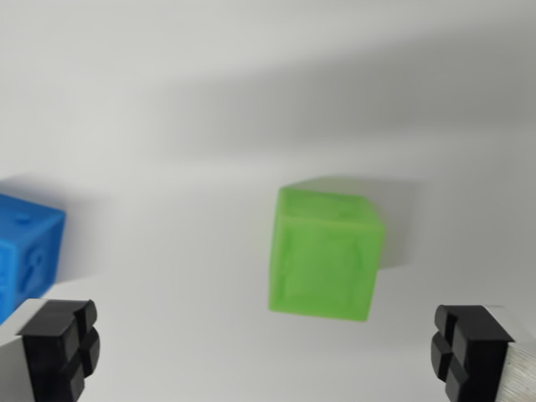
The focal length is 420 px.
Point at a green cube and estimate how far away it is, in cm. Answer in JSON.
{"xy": [328, 234], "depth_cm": 21.6}
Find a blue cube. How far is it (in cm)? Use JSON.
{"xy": [30, 226], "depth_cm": 24.2}
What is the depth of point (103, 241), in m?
0.272
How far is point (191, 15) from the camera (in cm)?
23.2
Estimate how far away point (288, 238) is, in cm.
21.7
